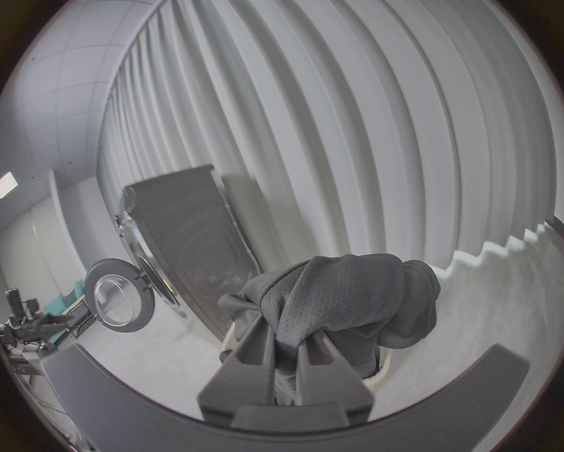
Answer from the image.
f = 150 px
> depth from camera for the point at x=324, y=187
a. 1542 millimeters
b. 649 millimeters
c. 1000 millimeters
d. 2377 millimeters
b
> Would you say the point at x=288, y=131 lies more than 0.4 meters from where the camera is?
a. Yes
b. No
a
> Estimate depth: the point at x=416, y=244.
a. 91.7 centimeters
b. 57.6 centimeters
b
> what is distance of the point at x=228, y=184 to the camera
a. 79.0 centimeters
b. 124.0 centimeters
a
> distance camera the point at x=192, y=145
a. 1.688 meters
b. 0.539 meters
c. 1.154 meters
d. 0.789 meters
d
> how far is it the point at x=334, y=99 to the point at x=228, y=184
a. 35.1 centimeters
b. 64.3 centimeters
b
